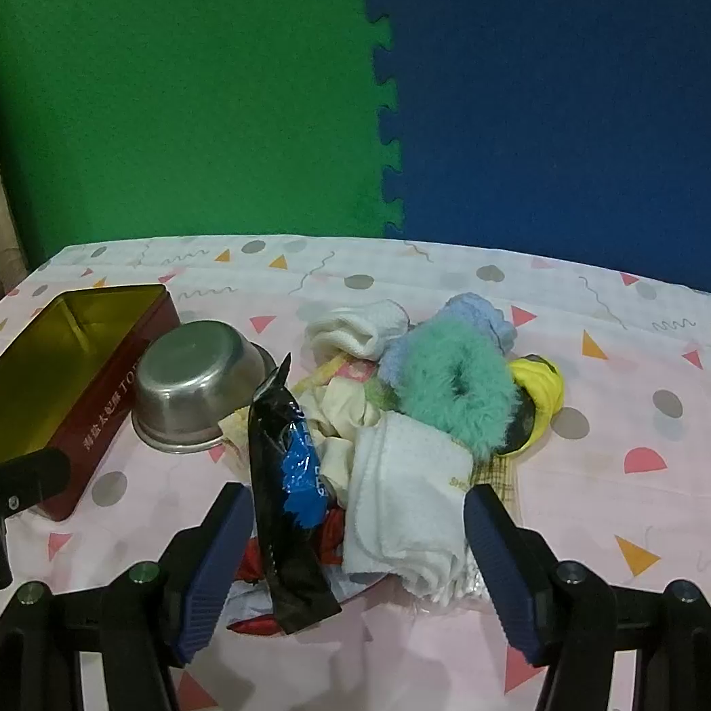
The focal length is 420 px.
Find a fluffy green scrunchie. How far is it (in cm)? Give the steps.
Position in the image: (456, 384)
Endpoints: (407, 351), (512, 416)
Size in the image = √((512 − 407)² + (416 − 351)²) = 123 px
Real size ≈ 7.5 cm
Depth = focal length × real size ÷ size in the image = 420 × 7.5 ÷ 123 = 25.6 cm
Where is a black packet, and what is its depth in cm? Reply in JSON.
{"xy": [301, 596], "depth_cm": 16.0}
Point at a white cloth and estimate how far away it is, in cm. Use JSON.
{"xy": [411, 473], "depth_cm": 19.3}
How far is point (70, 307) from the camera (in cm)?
40.4
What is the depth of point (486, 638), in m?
0.18
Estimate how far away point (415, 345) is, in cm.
25.7
